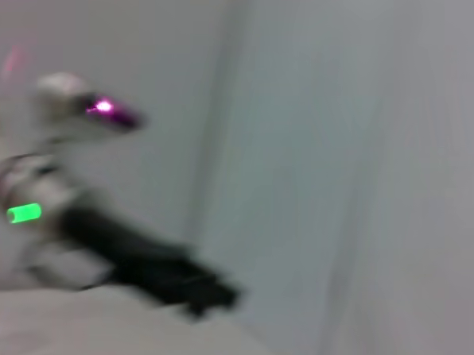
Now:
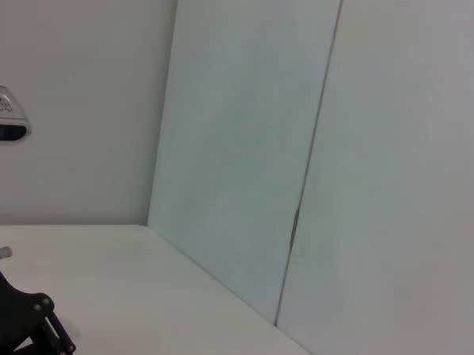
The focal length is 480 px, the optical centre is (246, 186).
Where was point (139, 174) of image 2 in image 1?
[199, 228]
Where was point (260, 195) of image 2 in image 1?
[320, 252]
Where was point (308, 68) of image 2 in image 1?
[366, 129]
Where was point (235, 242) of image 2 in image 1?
[296, 299]
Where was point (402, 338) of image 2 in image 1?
out of view
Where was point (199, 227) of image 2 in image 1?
[258, 282]
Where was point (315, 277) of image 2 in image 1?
[381, 339]
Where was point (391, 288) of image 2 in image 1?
[463, 354]
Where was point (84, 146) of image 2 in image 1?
[149, 204]
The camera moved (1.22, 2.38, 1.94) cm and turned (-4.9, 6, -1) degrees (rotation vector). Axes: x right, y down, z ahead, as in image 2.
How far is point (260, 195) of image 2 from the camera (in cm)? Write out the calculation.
Match in image 1: (320, 252)
Lens distortion: small
With the camera's turn undone = (320, 252) rotated by (4.9, -6, 1) degrees = (268, 211)
Disparity in y = 211 - 195 = 16 px
Pixels from centre = 211 - 186 = 25 px
Depth = (focal length * move down - pixels from centre * move ahead) / disparity = (480 * 2.38 - 25 * 1.94) / 16 = (1142.4 - 48.5) / 16 = 1093.9 / 16 = 68.4 cm
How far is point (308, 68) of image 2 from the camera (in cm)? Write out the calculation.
Match in image 1: (366, 129)
Lens distortion: small
With the camera's turn undone = (366, 129) rotated by (4.9, -6, 1) degrees = (316, 90)
Disparity in y = 90 - 68 = 22 px
Pixels from centre = 90 - 186 = -96 px
Depth = (focal length * move down - pixels from centre * move ahead) / disparity = (480 * 2.38 - (-96) * 1.94) / 22 = (1142.4 - (-186.24)) / 22 = 1328.64 / 22 = 60.4 cm
